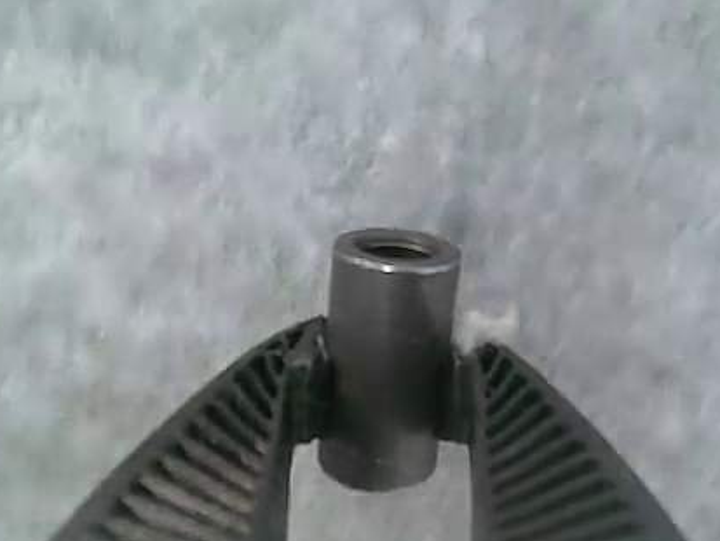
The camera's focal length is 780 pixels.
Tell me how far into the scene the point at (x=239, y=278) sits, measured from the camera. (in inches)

6.4 inches

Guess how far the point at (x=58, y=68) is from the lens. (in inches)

6.5 inches

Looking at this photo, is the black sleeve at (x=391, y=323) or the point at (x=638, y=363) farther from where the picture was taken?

the point at (x=638, y=363)

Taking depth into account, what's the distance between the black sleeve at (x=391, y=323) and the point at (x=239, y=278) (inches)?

2.1 inches

